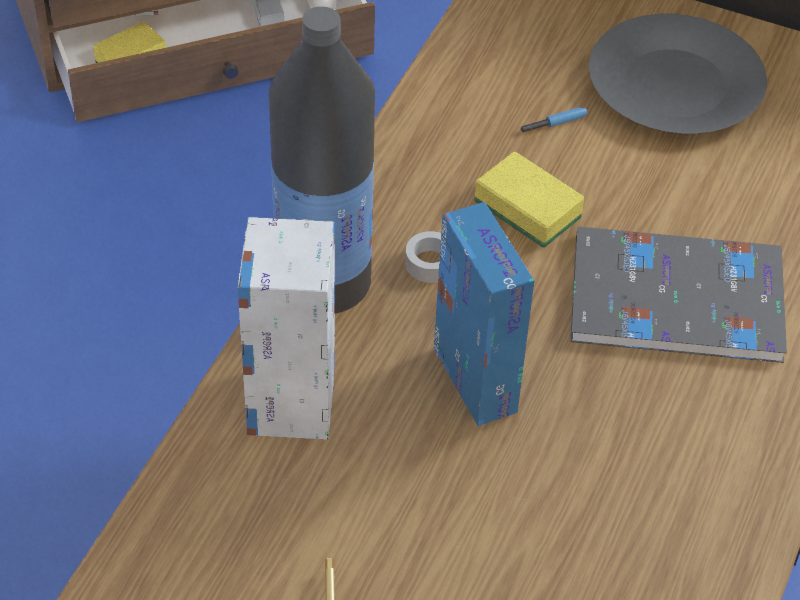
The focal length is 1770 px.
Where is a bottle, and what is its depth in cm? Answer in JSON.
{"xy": [326, 147], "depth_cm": 144.6}
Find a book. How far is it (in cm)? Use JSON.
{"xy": [678, 294], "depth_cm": 161.4}
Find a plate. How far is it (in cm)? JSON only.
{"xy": [678, 73], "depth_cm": 182.7}
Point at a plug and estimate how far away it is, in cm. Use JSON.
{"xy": [557, 119], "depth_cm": 176.9}
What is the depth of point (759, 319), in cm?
159.7
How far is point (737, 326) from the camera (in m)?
1.591
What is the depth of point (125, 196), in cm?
300.8
